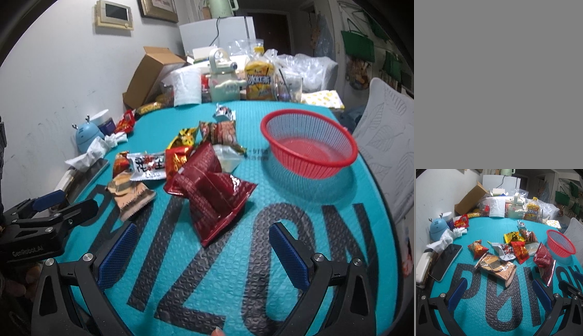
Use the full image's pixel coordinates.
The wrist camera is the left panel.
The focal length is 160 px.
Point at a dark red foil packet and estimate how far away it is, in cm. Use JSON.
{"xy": [210, 191], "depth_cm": 17.6}
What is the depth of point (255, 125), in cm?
34.5
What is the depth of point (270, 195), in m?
0.21
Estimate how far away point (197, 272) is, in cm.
15.2
